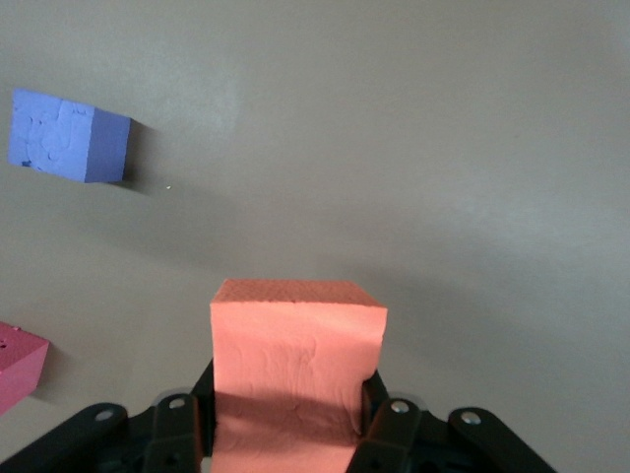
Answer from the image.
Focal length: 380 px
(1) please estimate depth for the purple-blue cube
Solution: 29.3 centimetres
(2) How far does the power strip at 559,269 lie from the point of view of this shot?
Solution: Not found
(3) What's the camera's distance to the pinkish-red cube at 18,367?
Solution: 35.2 centimetres
